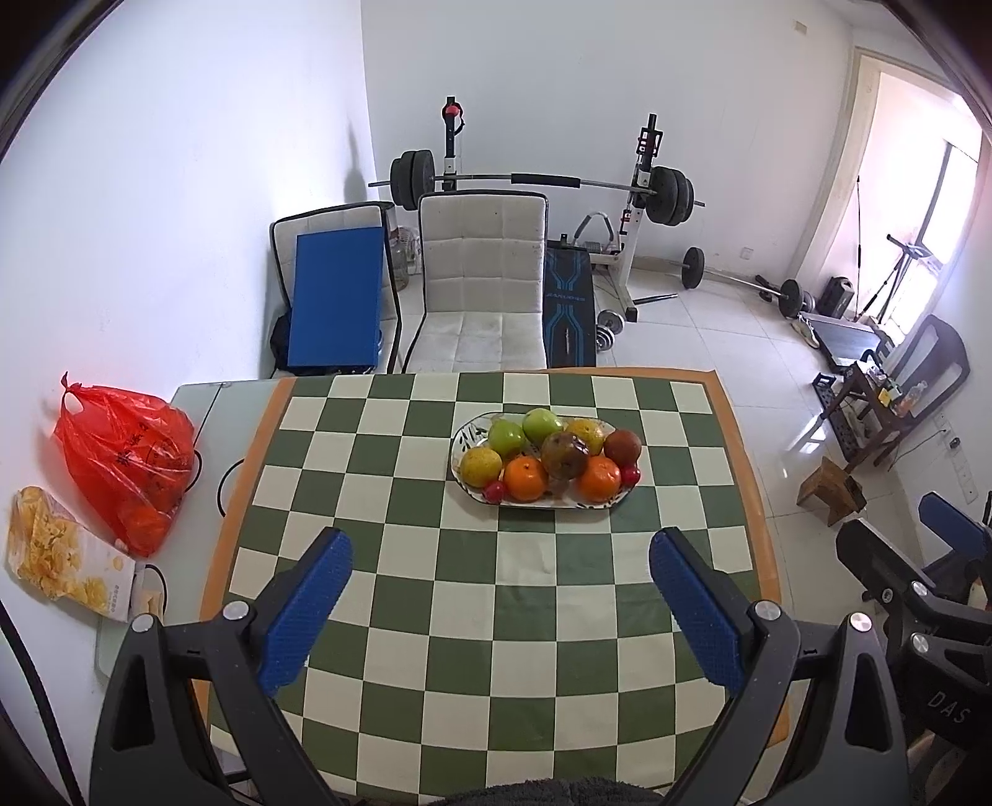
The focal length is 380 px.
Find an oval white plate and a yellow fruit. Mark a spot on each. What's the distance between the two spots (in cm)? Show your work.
Oval white plate: pixel (472, 434), depth ≈ 58.7 cm
Yellow fruit: pixel (479, 467), depth ≈ 51.0 cm
Difference in the image plane ≈ 4.3 cm
Depth difference = 58.7 − 51.0 = 7.7 cm
Distance = √(difference in the image plane² + depth difference²) = √(4.3² + 7.7²) = 8.8 cm
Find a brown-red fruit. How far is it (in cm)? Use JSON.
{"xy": [622, 445], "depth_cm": 52.3}
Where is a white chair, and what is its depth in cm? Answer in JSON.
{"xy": [481, 292], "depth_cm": 123.3}
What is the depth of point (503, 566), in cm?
48.1
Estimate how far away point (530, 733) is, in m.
0.343
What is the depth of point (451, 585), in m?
0.464
